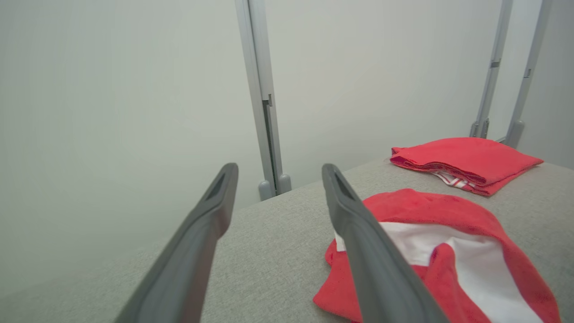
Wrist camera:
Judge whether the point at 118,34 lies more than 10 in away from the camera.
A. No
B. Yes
B.
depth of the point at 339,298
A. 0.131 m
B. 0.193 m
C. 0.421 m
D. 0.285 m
B.
